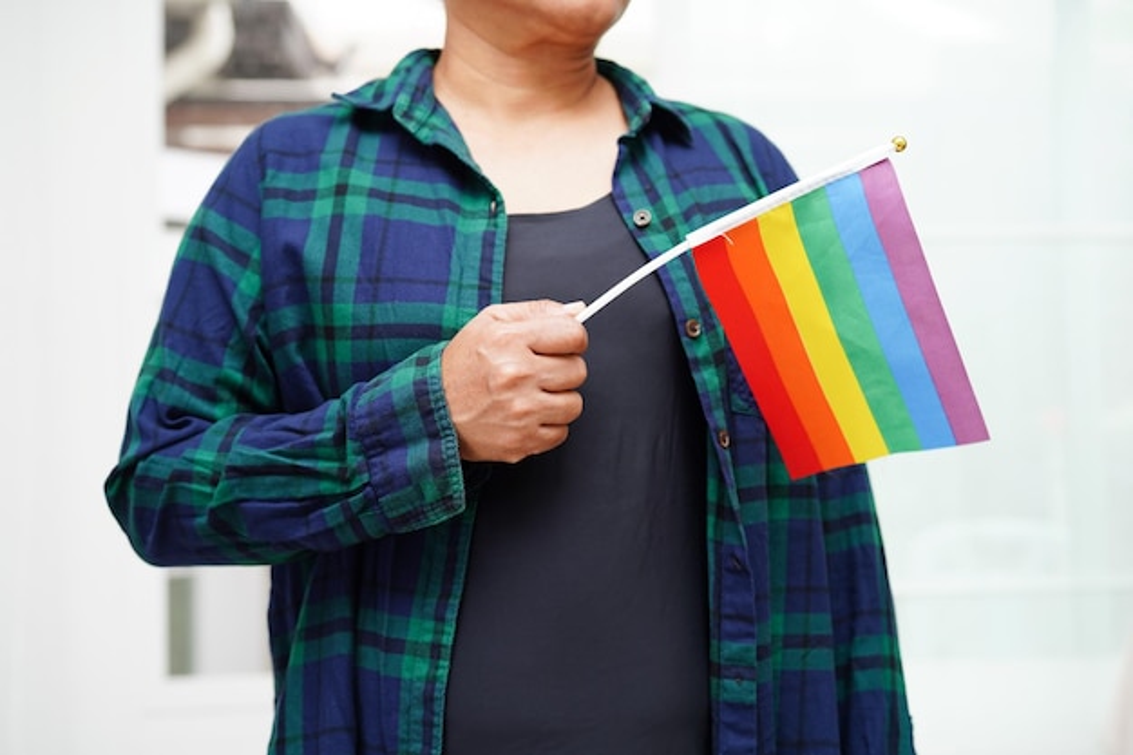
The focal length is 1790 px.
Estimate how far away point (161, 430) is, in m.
1.134
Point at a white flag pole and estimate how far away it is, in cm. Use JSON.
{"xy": [742, 216], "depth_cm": 108.4}
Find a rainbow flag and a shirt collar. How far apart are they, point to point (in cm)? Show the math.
Rainbow flag: pixel (837, 323), depth ≈ 111.4 cm
Shirt collar: pixel (440, 129), depth ≈ 119.0 cm
Gap in the image plane ≈ 28.4 cm
Depth gap = 119.0 − 111.4 = 7.6 cm
Straight-line distance = √(gap in the image plane² + depth gap²) = √(28.4² + 7.6²) = 29.4 cm
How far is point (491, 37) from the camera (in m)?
1.219
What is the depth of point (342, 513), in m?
1.079
